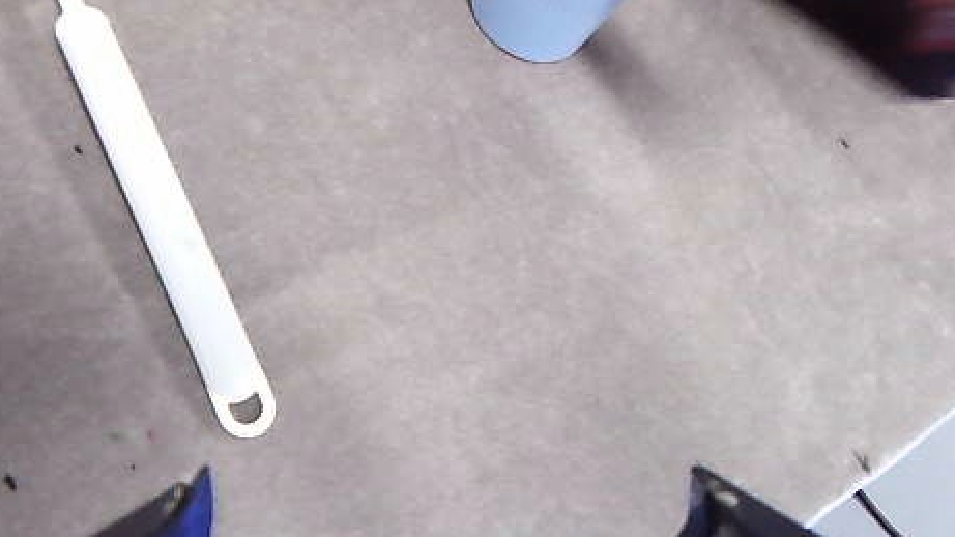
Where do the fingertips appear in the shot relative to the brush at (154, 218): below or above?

below

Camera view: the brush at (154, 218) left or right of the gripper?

left

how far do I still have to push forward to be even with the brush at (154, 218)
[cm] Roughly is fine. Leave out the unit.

20

